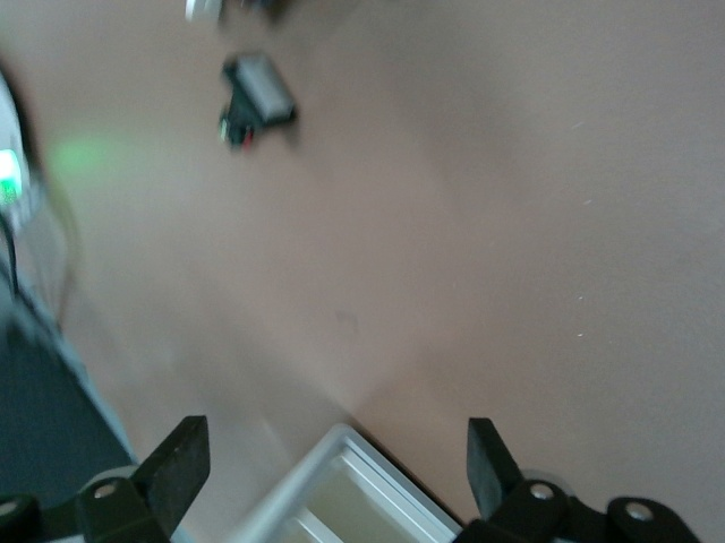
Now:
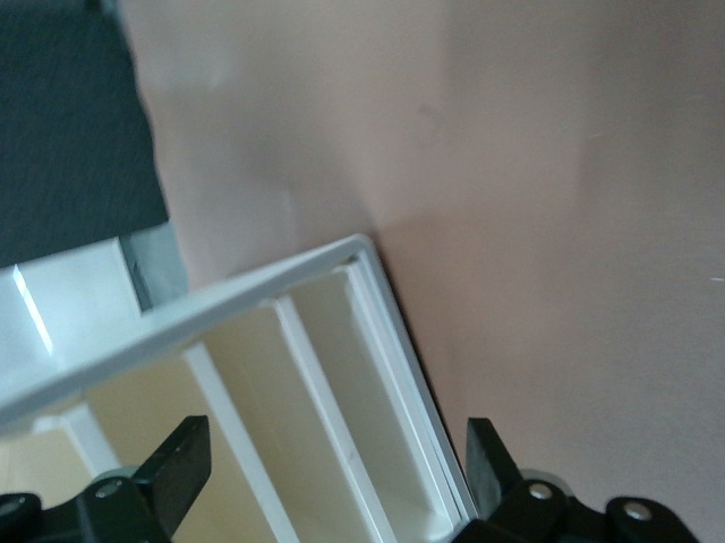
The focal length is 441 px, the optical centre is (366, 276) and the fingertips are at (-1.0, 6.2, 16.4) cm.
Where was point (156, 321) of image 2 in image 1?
out of view
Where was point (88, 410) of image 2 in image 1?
out of view
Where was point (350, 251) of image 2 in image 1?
[337, 442]
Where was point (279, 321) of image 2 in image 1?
[307, 536]
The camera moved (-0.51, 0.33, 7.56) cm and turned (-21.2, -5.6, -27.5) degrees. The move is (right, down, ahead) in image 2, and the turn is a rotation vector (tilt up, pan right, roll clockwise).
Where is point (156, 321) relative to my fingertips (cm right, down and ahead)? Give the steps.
Match in image 1: out of view, so can't triangulate
Depth ≈ 27.4 cm
Right of the camera = (x - centre x) · depth / focal length = (156 - 366) · 27.4 / 441 = -13.0 cm
Down from the camera = (y - centre y) · depth / focal length = (321 - 276) · 27.4 / 441 = 2.8 cm
From the fingertips = (right, down, depth) - fingertips = (-13.0, 2.8, 27.4) - (-1.0, 6.2, 16.4) = (-12.0, -3.4, 11.0) cm
Between the fingers? no
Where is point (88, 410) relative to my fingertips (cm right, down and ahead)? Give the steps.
Match in image 1: out of view, so can't triangulate
Depth ≈ 22.4 cm
Right of the camera ≈ -14.3 cm
Down from the camera ≈ 6.9 cm
From the fingertips = (right, down, depth) - fingertips = (-14.3, 6.9, 22.4) - (-1.0, 6.2, 16.4) = (-13.3, 0.7, 6.0) cm
Between the fingers? no
